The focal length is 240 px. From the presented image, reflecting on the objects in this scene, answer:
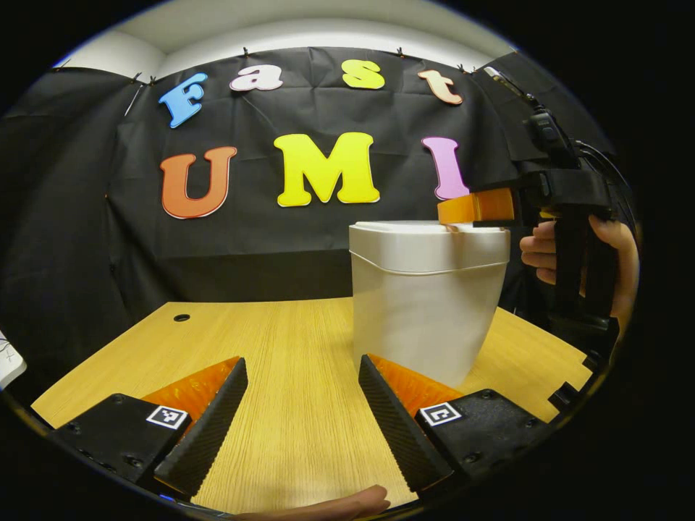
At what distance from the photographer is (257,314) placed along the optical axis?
584mm

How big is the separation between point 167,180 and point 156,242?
0.865 feet

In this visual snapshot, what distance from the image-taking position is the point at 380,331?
0.853 feet

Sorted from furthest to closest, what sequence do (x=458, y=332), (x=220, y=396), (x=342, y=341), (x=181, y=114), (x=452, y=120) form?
(x=452, y=120) > (x=181, y=114) > (x=342, y=341) > (x=458, y=332) > (x=220, y=396)

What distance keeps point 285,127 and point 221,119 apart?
0.261 meters

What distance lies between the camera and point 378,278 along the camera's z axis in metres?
0.254

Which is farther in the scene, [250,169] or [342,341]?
[250,169]

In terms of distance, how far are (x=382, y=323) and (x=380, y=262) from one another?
79mm

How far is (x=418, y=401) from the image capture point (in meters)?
0.090

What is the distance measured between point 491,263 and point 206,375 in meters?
0.295

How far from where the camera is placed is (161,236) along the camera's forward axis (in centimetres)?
61.2

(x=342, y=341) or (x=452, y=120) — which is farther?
(x=452, y=120)

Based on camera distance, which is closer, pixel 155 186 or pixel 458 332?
pixel 458 332

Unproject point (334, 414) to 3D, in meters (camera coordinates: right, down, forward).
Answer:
(-0.007, 0.246, 0.258)

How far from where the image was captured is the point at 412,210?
76.2 centimetres

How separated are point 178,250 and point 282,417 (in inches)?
27.21

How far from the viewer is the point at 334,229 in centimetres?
72.6

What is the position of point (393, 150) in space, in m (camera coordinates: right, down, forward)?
(0.181, -0.442, 0.737)

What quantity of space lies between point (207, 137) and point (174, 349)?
796mm

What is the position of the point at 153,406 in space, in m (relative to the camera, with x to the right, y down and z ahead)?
(-0.077, 0.070, 0.051)

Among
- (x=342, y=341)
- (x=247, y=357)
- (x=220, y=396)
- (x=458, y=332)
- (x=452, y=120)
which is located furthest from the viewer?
(x=452, y=120)

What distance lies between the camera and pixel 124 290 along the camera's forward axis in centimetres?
57.4

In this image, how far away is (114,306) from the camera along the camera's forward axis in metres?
0.524
